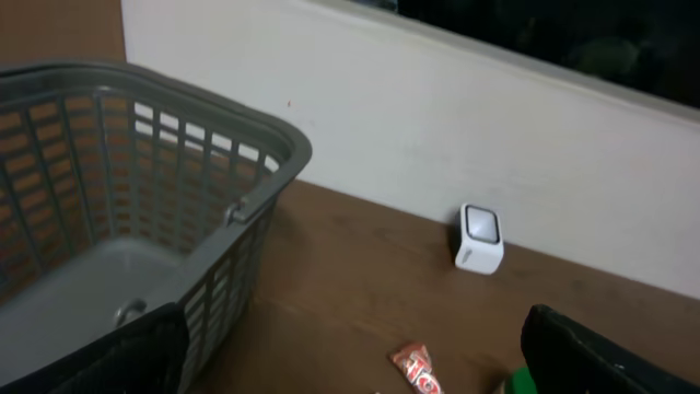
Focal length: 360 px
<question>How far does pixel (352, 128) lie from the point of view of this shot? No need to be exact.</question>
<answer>Roughly 73 cm</answer>
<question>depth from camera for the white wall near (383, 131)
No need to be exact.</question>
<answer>Roughly 72 cm</answer>
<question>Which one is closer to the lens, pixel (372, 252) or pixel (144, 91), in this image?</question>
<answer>Pixel (144, 91)</answer>
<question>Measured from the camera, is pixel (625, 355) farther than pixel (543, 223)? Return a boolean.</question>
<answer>False</answer>
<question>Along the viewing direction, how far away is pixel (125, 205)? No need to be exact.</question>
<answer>Roughly 47 cm</answer>
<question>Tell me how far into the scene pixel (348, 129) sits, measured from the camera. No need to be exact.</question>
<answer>Roughly 73 cm</answer>
